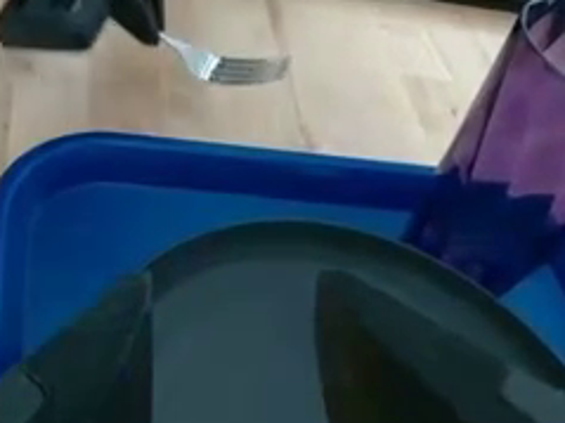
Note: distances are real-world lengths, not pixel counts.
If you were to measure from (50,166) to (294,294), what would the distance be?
14.0cm

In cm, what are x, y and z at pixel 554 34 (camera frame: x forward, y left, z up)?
(37.6, -12.4, 8.3)

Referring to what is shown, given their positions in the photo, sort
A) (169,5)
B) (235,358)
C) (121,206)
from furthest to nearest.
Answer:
(169,5) → (121,206) → (235,358)

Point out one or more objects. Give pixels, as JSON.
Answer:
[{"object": "fork", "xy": [230, 67]}]

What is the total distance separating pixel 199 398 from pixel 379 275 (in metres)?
0.13

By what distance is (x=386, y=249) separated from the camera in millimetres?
414

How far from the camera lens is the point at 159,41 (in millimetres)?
456

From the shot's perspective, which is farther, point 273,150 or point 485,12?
point 485,12

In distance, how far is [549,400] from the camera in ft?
0.24

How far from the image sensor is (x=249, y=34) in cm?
54.3

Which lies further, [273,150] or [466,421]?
[273,150]

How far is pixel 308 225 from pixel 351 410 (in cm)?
31.5

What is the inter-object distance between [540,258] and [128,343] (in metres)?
0.36

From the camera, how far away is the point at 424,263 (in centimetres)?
41.1

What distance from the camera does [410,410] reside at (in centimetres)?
7.8

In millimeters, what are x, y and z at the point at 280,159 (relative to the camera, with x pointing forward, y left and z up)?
(439, 3, 30)

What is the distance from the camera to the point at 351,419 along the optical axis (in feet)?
0.31

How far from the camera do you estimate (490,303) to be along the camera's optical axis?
40.6 centimetres
